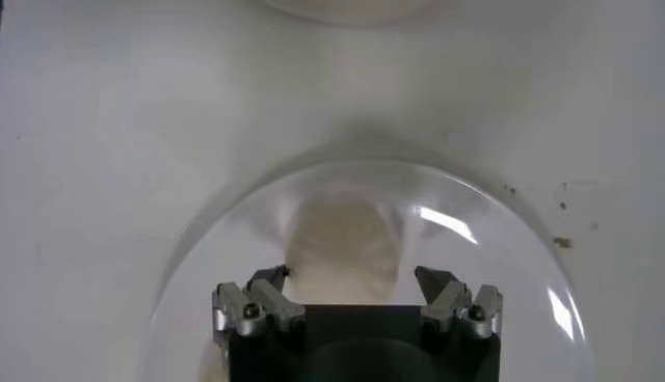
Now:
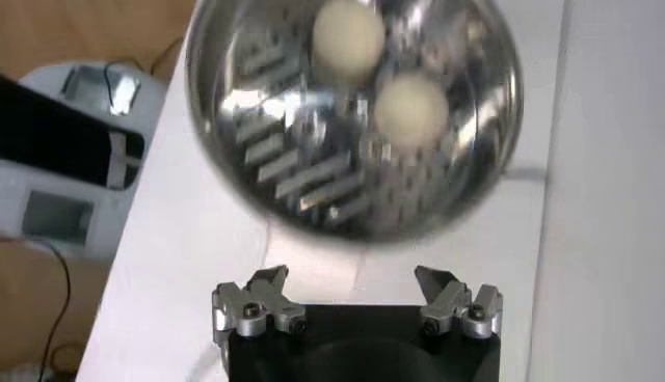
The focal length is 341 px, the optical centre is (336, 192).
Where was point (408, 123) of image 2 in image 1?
out of view
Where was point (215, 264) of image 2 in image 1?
[167, 98]
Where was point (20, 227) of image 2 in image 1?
out of view
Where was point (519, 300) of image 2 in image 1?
out of view
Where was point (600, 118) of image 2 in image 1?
out of view
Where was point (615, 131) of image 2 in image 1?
out of view
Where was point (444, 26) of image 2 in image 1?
out of view
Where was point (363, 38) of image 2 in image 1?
out of view
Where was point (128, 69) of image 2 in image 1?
out of view
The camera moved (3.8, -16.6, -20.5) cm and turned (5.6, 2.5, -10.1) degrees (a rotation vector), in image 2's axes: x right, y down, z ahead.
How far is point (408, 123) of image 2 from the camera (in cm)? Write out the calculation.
Match in image 1: out of view, so can't triangulate
Estimated depth ≈ 32.6 cm
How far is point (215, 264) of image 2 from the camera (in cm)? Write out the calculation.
Match in image 1: (167, 98)
Lens distortion: small
With the camera's turn undone = (167, 98) rotated by (-5.6, -2.5, 10.1) degrees = (169, 102)
Shift in y = 102 - 264 = -162 px
Pixels from centre = 102 - 192 = -90 px
Depth = (focal length · move down - pixels from centre · move ahead) / shift = (341 · (-16.6) - (-90) · (-20.5)) / (-162) = (-5660.6 - 1845) / (-162) = -7505.6 / (-162) = 46.3 cm
